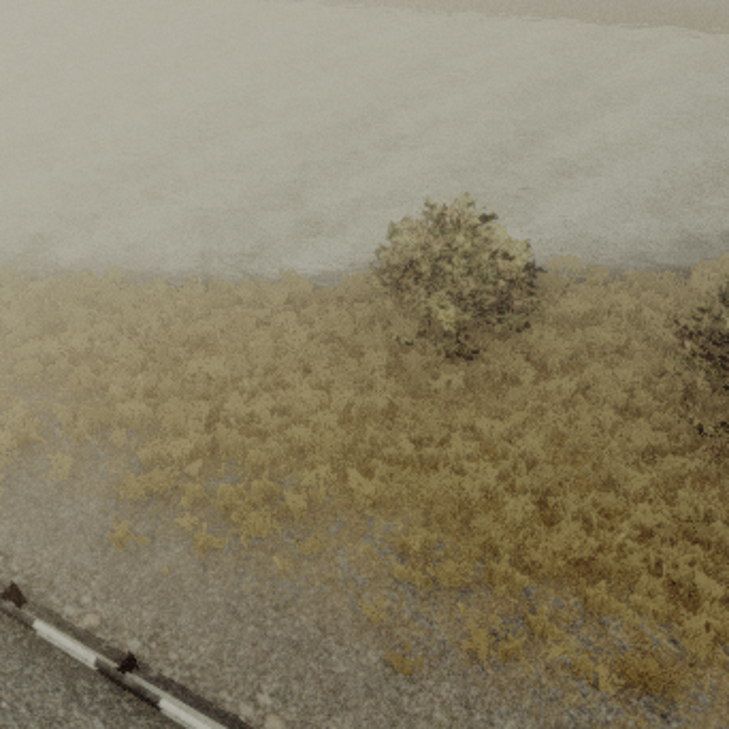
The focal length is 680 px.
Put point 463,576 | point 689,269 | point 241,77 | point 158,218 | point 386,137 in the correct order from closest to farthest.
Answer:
1. point 463,576
2. point 689,269
3. point 158,218
4. point 386,137
5. point 241,77

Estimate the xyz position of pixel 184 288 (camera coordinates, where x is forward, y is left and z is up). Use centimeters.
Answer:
(1499, 411, 174)

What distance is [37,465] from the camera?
11.5 m

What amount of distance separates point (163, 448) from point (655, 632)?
7.62 metres

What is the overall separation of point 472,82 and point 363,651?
811 inches

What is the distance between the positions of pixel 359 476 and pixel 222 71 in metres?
21.6

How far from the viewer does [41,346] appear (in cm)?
1347

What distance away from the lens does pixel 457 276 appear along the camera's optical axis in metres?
11.9

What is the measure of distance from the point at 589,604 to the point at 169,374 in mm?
7783

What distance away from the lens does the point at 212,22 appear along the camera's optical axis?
1252 inches

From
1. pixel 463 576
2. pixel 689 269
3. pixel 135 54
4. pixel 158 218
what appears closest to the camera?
pixel 463 576

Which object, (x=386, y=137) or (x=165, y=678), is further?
(x=386, y=137)

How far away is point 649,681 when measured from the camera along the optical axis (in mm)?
8838

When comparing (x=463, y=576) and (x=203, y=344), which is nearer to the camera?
(x=463, y=576)

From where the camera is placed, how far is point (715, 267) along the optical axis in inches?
589

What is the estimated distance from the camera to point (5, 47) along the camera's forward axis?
3076cm

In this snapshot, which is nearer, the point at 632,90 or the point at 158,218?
the point at 158,218

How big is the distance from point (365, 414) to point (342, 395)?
65 cm

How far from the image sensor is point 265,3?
32.6 m

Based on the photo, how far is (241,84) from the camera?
25.2m

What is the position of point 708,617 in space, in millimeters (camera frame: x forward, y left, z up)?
(9726, -4390, -3210)

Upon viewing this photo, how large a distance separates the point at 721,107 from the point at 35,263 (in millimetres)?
20583

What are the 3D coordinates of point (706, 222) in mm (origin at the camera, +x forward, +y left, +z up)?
(16824, -7986, 3438)
